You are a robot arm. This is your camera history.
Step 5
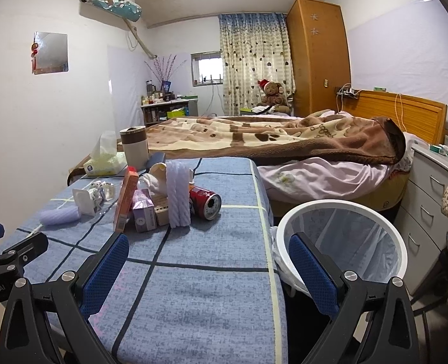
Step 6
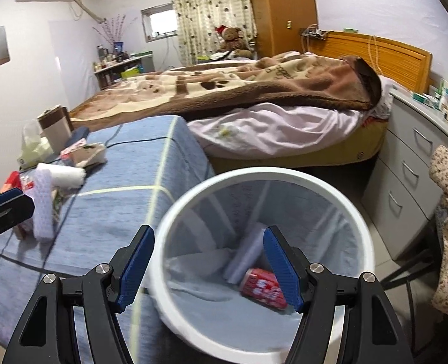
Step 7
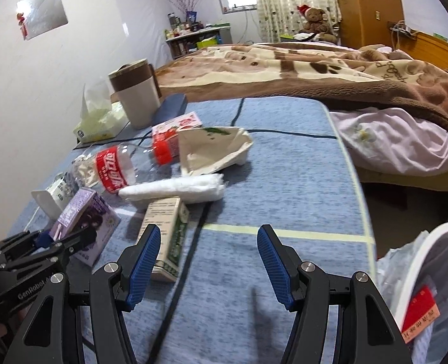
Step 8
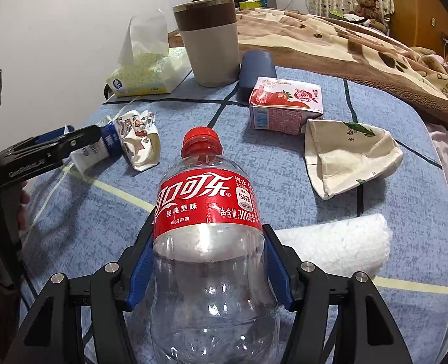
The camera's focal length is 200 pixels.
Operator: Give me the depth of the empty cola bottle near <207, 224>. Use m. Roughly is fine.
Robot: 0.1m
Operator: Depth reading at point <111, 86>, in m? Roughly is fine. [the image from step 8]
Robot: 0.3m
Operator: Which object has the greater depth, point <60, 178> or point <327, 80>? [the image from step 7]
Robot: point <327, 80>
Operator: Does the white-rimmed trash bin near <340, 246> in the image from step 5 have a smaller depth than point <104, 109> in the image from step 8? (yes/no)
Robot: no
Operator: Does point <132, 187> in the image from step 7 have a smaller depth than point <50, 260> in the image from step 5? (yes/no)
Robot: yes
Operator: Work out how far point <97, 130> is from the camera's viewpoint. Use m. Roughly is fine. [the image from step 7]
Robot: 0.4m
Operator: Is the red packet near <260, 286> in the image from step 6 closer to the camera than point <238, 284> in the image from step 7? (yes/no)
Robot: no
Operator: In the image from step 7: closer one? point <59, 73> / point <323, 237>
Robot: point <323, 237>
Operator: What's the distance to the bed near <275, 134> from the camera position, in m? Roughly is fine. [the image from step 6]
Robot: 0.6m
